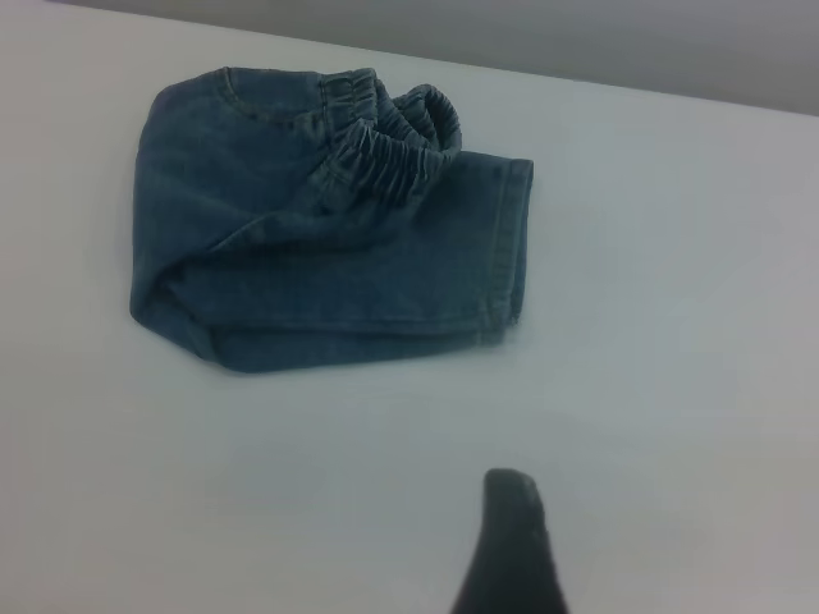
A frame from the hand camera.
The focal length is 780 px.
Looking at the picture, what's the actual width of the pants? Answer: 11.6 inches.
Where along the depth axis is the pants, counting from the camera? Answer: 21.9 inches.
